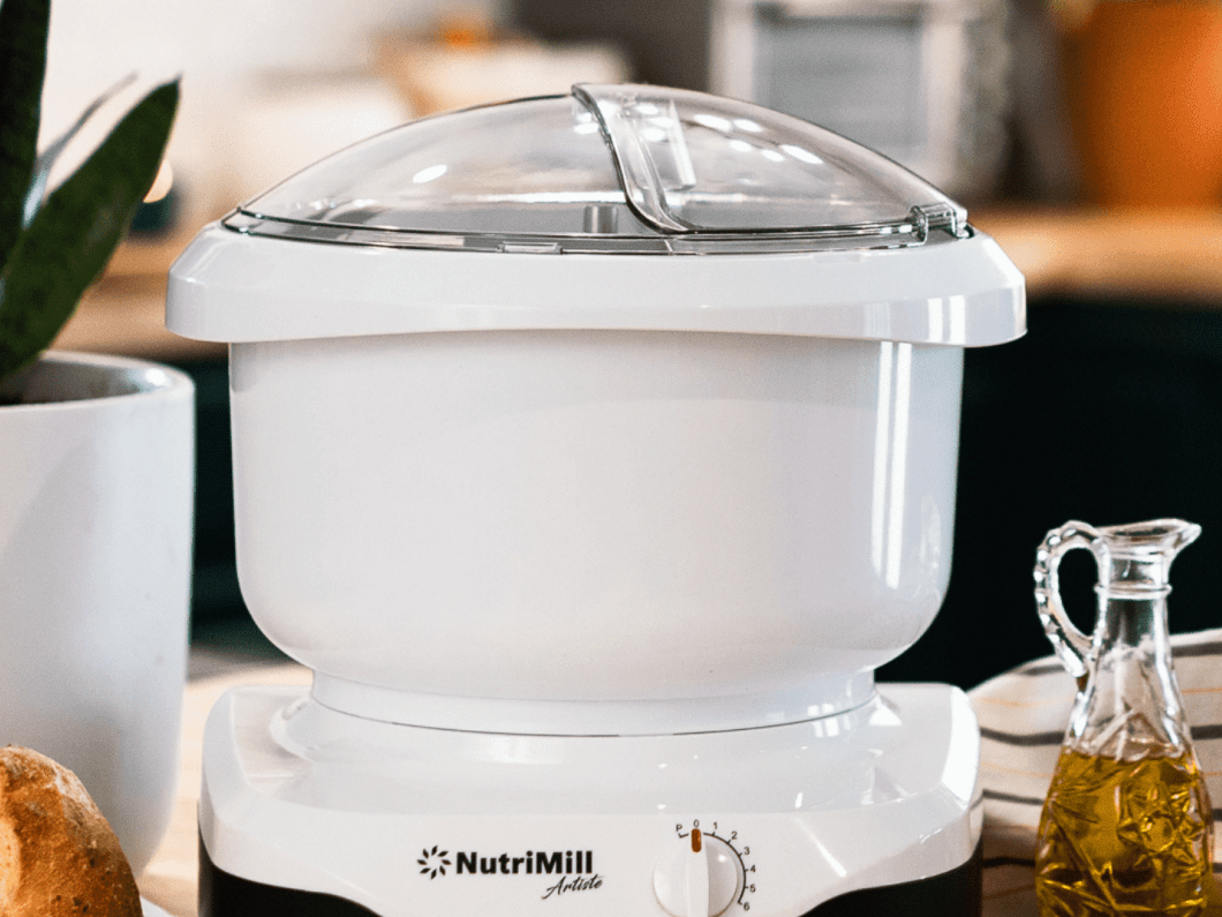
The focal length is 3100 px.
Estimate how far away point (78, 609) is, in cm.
120.3
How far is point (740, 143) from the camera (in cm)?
115.2
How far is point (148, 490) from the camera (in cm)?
122.3
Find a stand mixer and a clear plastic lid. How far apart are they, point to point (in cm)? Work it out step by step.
Stand mixer: pixel (597, 583), depth ~ 103.4 cm
Clear plastic lid: pixel (609, 179), depth ~ 112.1 cm
Offset across the image ~ 14.3 cm
Depth offset = 112.1 - 103.4 = 8.7 cm
Distance = sqrt(offset across the image**2 + depth offset**2) = sqrt(14.3**2 + 8.7**2) = 16.7 cm
